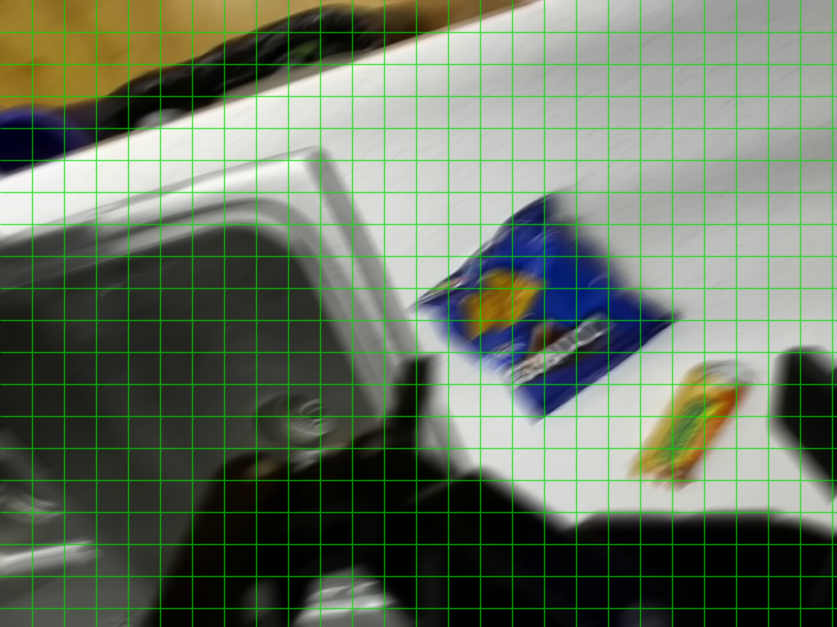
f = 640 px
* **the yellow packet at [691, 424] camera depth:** 513 mm
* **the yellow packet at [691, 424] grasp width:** 44 mm
